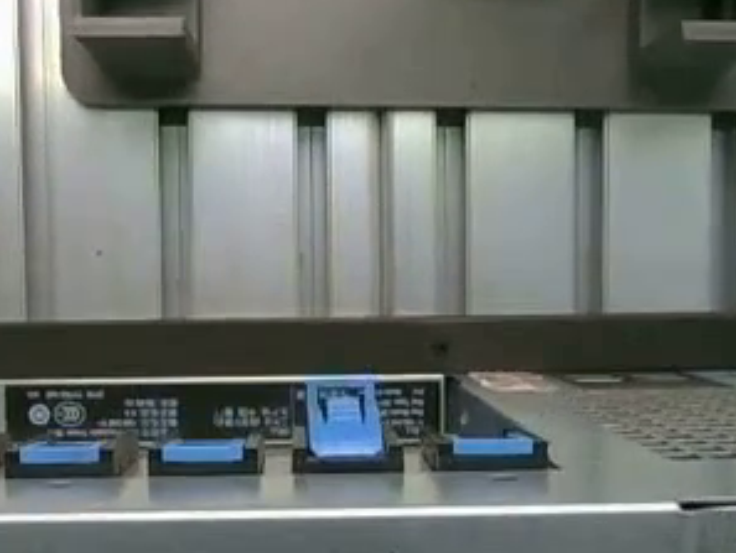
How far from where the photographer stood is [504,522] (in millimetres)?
116

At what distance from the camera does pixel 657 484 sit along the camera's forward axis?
12.8cm

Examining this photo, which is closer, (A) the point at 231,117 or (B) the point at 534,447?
(B) the point at 534,447

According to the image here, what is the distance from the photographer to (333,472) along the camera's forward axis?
0.137 m

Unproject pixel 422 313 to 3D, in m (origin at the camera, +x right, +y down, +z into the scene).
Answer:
(0.015, 0.011, 0.283)

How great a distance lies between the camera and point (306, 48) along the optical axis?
279mm

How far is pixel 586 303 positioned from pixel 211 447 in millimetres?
174

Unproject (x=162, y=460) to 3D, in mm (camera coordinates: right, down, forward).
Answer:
(-29, 26, 134)

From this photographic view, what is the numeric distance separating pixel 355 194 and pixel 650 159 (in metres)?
0.086

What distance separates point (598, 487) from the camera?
0.413 ft

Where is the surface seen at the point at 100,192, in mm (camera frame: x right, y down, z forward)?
(-77, -24, 278)

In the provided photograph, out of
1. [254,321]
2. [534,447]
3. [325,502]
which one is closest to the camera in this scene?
[325,502]

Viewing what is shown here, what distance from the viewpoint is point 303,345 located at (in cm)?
26.8

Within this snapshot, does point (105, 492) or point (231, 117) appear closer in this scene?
point (105, 492)

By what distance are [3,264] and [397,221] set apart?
0.114 m

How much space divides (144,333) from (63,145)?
6.1cm

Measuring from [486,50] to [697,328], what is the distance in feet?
0.318

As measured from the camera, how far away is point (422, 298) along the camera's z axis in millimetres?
284

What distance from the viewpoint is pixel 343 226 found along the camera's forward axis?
283 millimetres

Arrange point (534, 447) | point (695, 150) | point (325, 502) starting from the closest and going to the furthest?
point (325, 502)
point (534, 447)
point (695, 150)

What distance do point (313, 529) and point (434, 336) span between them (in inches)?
6.22

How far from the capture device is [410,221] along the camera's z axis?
284 millimetres

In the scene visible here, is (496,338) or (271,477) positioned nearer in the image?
(271,477)
